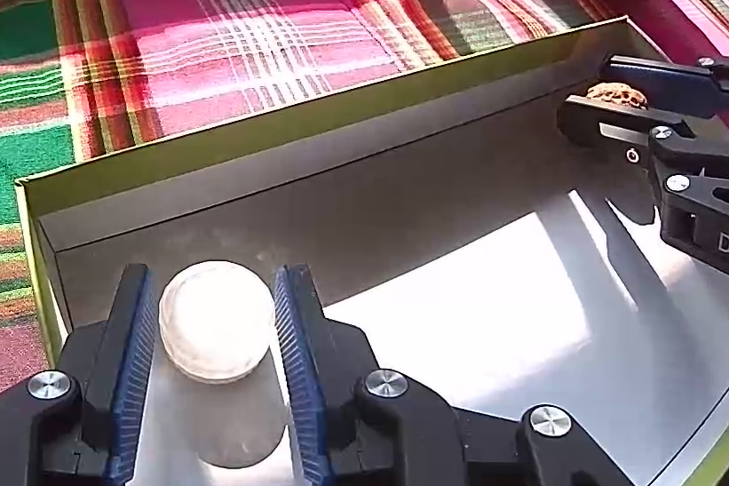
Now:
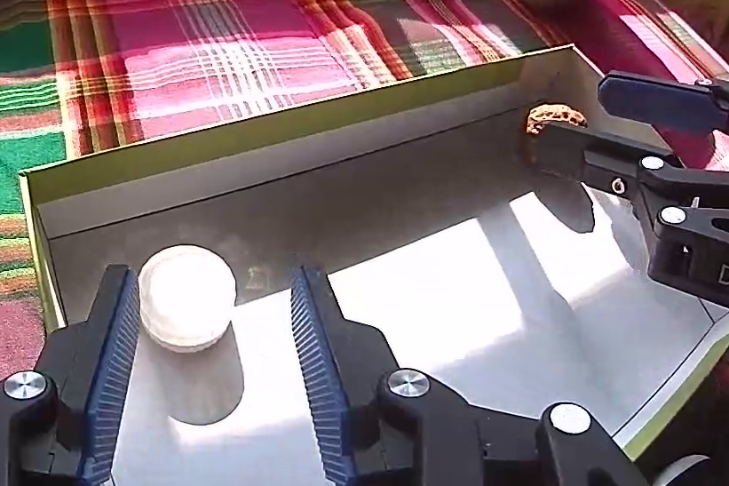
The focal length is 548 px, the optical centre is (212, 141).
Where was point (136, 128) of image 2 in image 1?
[152, 118]
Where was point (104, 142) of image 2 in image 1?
[115, 136]
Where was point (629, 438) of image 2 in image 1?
[692, 451]
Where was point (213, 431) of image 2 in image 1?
[247, 473]
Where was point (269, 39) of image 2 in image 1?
[297, 13]
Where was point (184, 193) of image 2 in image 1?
[210, 194]
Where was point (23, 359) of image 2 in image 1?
hidden
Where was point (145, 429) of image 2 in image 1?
[173, 474]
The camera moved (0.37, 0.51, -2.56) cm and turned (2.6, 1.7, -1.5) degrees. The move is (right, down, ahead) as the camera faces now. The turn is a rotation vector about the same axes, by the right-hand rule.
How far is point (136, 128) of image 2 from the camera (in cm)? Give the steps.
Match in image 1: (152, 118)
Lens distortion: small
Corrected for the turn = (152, 118) rotated by (-2.6, -1.7, 1.5) degrees = (136, 141)
Shift in y = 141 - 128 = 13 px
Pixels from centre = 141 - 141 = 0 px
Depth = (focal length × move down - pixels from centre × move ahead) / shift = (548 × 0.51 - 0 × (-2.56)) / 13 = (279.48 - 0) / 13 = 279.48 / 13 = 21.5 cm
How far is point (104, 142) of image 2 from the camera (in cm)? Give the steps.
Match in image 1: (115, 136)
Lens distortion: small
Corrected for the turn = (115, 136) rotated by (-2.6, -1.7, 1.5) degrees = (98, 158)
Shift in y = 158 - 142 = 16 px
Pixels from centre = 158 - 141 = 17 px
Depth = (focal length × move down - pixels from centre × move ahead) / shift = (548 × 0.51 - 17 × (-2.56)) / 16 = (279.48 - (-43.52)) / 16 = 323 / 16 = 20.2 cm
